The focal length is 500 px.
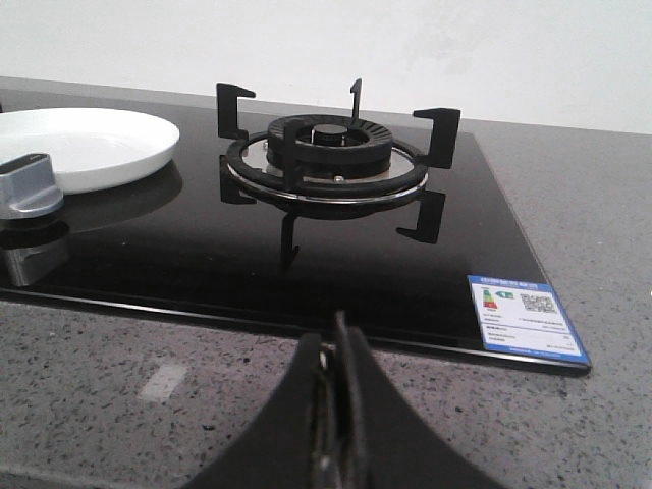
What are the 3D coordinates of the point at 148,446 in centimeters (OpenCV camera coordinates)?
(-6.2, 7.6, 18.0)

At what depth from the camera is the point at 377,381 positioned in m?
0.08

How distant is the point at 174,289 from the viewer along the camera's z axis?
0.858 ft

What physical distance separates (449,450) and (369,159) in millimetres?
351

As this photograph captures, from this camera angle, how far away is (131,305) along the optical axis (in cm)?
24.8

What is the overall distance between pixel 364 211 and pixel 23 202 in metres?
0.22

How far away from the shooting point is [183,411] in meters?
0.20

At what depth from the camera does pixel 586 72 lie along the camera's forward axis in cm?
64.9

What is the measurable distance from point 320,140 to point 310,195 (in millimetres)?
72

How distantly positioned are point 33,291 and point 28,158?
10.0cm

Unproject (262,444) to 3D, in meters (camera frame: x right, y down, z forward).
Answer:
(-0.008, 0.029, 0.068)

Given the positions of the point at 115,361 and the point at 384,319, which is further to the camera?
the point at 384,319

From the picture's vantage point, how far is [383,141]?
0.42m

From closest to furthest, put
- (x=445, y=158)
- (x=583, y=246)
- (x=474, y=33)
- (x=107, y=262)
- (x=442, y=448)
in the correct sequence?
(x=442, y=448) < (x=107, y=262) < (x=583, y=246) < (x=445, y=158) < (x=474, y=33)

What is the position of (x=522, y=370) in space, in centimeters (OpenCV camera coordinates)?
(9.0, 6.2, 22.9)

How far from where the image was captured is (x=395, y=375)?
22.1 cm

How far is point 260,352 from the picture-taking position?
0.23 meters

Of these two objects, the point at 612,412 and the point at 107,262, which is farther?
the point at 107,262

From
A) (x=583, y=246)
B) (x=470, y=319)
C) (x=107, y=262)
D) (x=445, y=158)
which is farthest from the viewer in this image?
(x=445, y=158)

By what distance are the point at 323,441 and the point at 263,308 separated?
0.17 meters

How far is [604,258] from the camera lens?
0.34 meters

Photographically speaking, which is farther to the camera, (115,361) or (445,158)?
(445,158)

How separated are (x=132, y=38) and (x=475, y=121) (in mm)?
480
